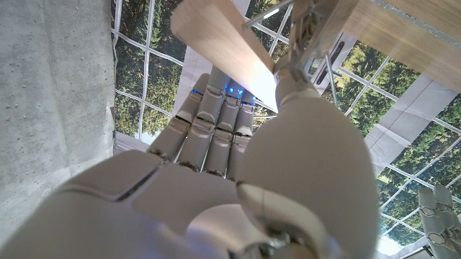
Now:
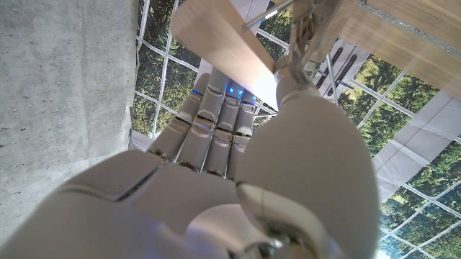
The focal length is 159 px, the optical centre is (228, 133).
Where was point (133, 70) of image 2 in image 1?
[111, 66]
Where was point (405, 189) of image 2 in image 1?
[389, 169]
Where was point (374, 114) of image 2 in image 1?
[361, 100]
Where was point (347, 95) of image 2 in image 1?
[335, 83]
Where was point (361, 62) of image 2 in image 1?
[349, 49]
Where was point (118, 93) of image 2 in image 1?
[96, 93]
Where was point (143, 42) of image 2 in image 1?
[120, 36]
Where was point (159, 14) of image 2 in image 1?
[135, 3]
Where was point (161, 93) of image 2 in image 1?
[145, 91]
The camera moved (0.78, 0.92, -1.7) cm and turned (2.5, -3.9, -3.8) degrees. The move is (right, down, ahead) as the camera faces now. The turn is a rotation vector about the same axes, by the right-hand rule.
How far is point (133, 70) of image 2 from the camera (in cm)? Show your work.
In image 1: (111, 66)
Lens distortion: small, but non-square pixels can throw off triangulation
Depth by eye ~ 63.4 cm
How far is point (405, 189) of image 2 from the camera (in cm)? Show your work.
In image 1: (389, 169)
Lens distortion: small
Without the rotation = (389, 169) rotated by (-2.5, 3.9, 3.8) degrees = (412, 191)
Parallax in x = 412 - 405 = 7 px, too small to triangulate
Depth by eye ~ 59.2 cm
